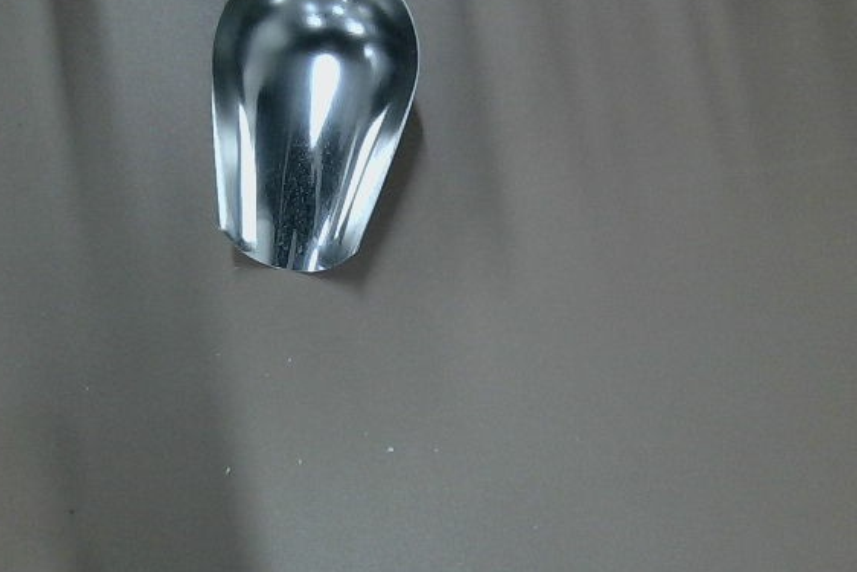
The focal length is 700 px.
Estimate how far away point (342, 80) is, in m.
0.33
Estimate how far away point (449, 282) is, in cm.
36.3
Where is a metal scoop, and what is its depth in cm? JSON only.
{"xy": [316, 64], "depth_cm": 33.3}
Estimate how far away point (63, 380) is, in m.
0.35
